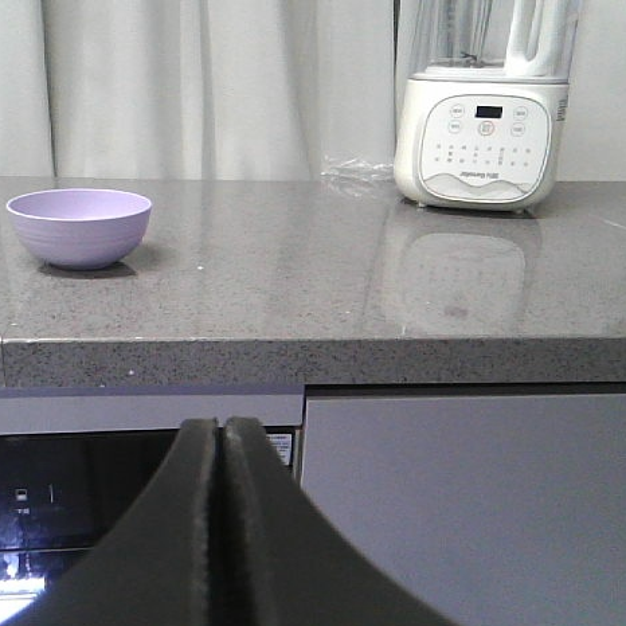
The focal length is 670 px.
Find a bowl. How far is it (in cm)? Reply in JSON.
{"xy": [83, 229], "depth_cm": 57.1}
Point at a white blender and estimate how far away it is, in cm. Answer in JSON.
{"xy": [486, 90], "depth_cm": 81.4}
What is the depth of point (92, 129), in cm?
105.8
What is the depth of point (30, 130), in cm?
103.3
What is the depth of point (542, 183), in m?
0.842
